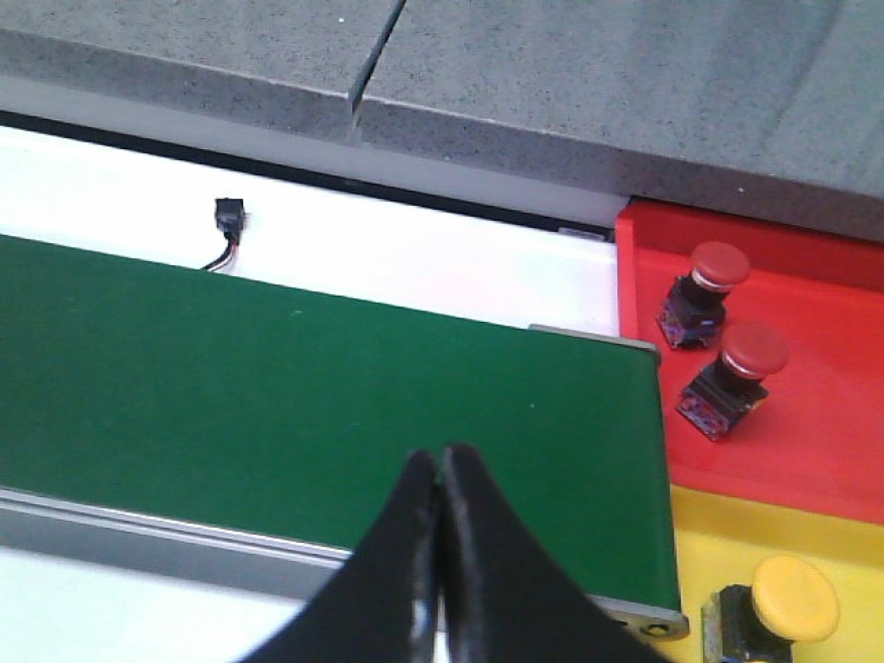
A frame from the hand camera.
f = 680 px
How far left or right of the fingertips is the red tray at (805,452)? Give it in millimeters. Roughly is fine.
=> right: 235 millimeters
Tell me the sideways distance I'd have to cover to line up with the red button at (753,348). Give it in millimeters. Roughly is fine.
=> right: 179 millimeters
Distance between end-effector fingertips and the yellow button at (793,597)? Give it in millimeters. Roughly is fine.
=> ~259 millimeters
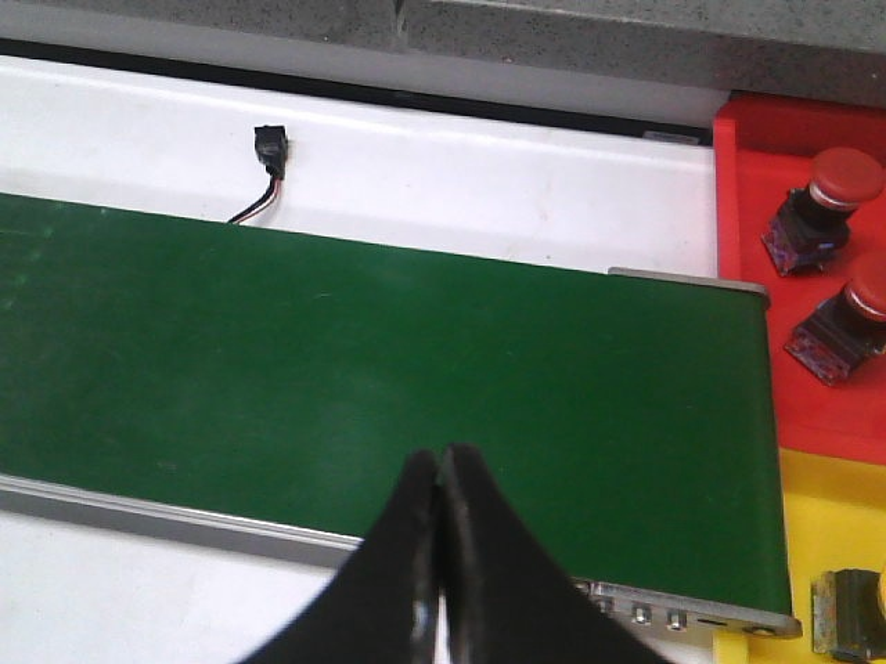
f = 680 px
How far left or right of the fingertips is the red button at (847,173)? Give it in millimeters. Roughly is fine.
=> right: 209 millimeters
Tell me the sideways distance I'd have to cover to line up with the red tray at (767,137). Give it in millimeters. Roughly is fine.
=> right: 215 millimeters
